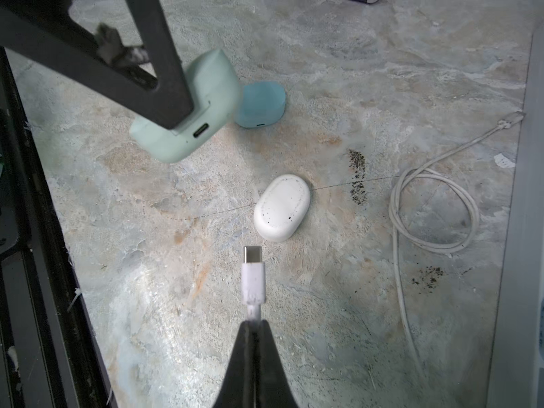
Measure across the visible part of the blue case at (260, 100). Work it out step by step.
Actual size ≈ 4.6 cm
Edge pixels: (260, 81), (260, 126)
Apparent size = 126 - 81 = 45 px
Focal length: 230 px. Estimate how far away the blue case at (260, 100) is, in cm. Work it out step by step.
Distance from the camera = focal length · actual size / apparent size = 230 · 4.6 / 45 = 23.5 cm
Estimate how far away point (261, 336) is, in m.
0.083
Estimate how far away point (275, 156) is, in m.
0.243
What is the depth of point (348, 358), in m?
0.177
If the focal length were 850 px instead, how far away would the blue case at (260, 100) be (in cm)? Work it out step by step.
Distance from the camera = focal length · actual size / apparent size = 850 · 4.6 / 45 = 86.9 cm
